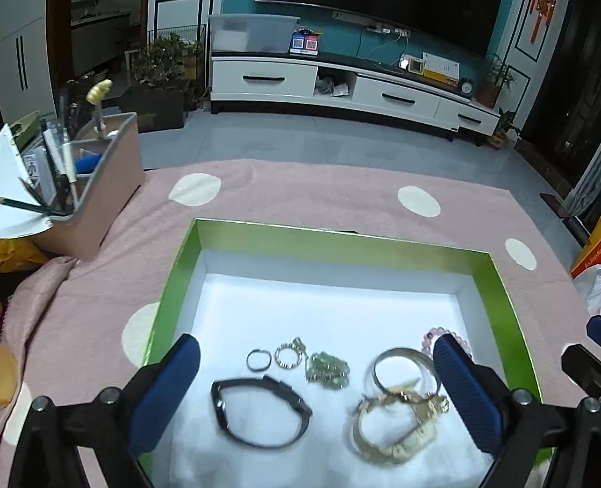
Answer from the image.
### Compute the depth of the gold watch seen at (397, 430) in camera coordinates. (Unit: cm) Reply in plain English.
The gold watch seen at (397, 430) sits about 18.3 cm away.

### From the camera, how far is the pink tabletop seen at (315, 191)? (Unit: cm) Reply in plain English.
That's 38.4 cm.

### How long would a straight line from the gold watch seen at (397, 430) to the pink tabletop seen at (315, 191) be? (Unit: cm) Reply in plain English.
About 30.2 cm.

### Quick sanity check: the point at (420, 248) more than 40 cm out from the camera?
no

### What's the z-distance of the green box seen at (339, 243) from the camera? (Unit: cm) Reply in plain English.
I'd estimate 23.5 cm.

